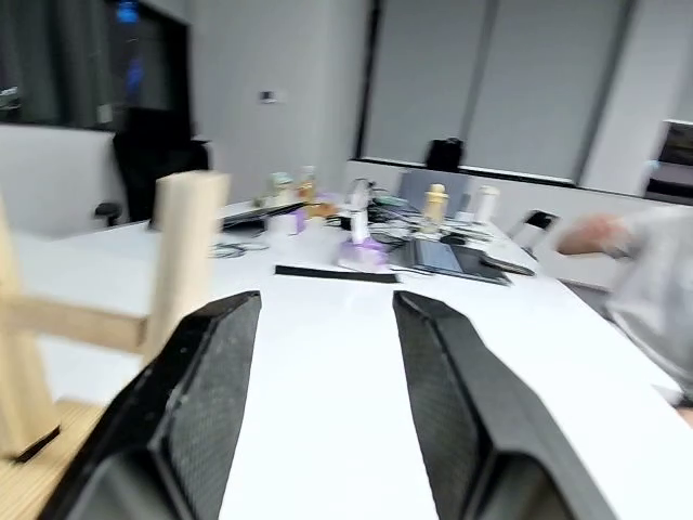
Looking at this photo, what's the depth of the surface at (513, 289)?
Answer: 75.5 centimeters
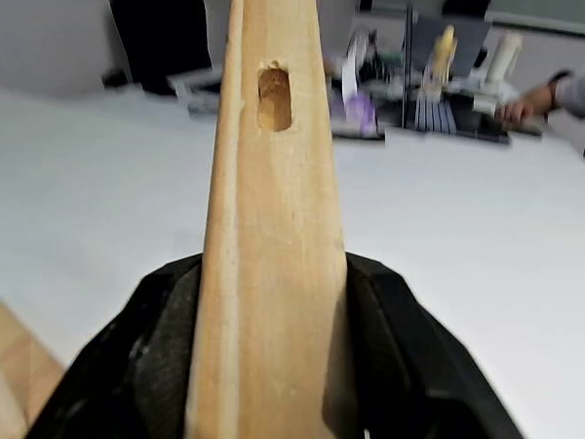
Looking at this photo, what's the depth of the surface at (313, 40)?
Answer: 12.5 centimeters
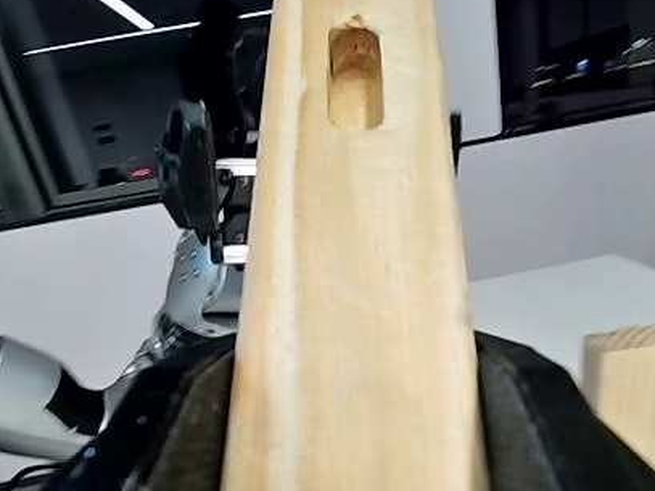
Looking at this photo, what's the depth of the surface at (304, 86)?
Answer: 10.2 centimeters
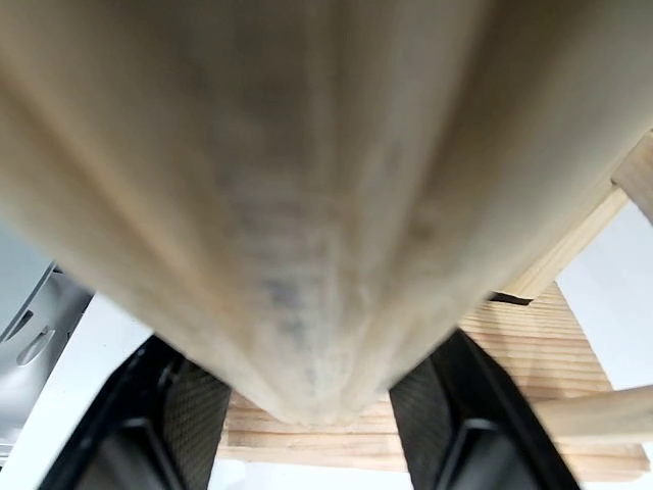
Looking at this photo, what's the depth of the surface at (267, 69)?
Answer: 4.3 centimeters
